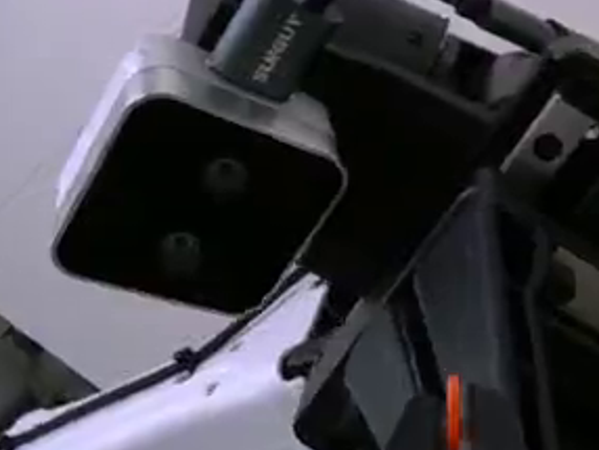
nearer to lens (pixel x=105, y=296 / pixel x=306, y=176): Pixel x=306, y=176
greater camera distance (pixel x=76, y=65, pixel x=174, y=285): Pixel x=76, y=65
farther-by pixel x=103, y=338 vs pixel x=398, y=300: 78.5 cm
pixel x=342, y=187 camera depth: 15.3 cm
